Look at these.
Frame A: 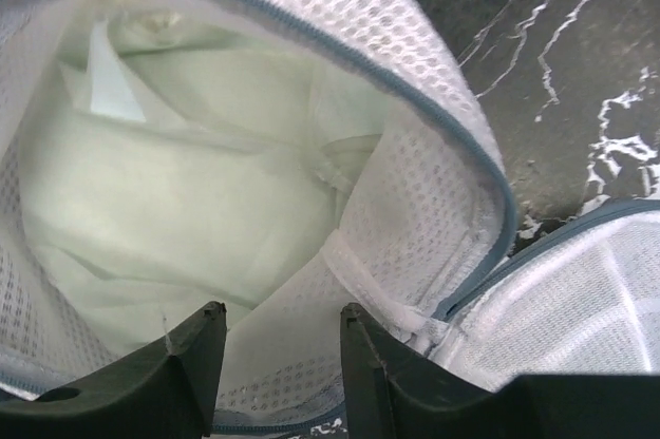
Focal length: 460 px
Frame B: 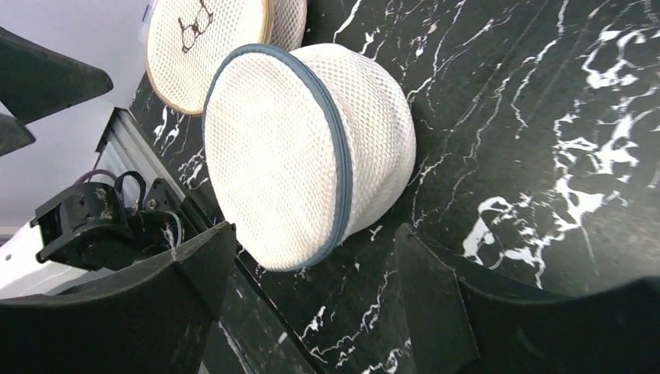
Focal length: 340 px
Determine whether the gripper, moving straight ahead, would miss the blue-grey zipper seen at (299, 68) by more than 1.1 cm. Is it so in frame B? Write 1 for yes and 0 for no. 1
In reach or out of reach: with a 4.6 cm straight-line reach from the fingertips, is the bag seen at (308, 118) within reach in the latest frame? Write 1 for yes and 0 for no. 0
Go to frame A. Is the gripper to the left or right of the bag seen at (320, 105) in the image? Left
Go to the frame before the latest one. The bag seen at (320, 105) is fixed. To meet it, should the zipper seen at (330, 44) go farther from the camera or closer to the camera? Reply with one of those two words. Farther
